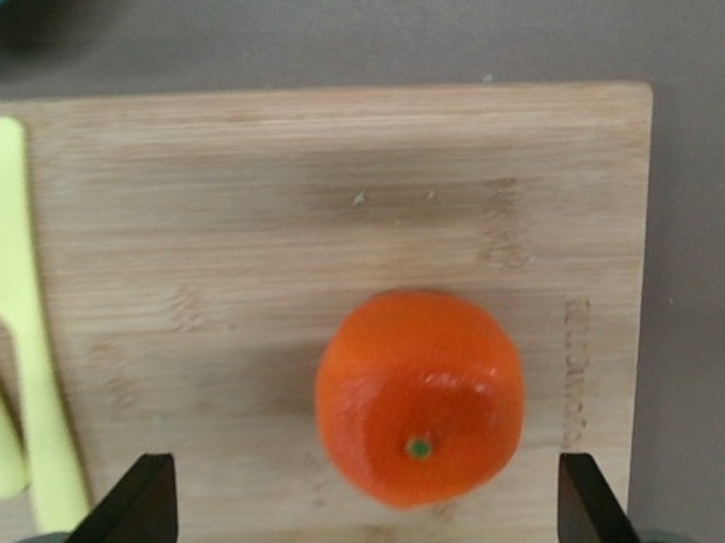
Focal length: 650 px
<question>Width of the orange @ [421, 375] please. Report lengths in cm. No need to be exact.</question>
<answer>7 cm.</answer>
<question>What's the depth of the wooden cutting board @ [216, 228] in this frame? Report lengths in cm. No need to be exact.</question>
<answer>24 cm.</answer>
<question>Please tell me the depth of the orange @ [421, 375] as seen from the camera. Report lengths in cm. No need to be exact.</question>
<answer>21 cm.</answer>
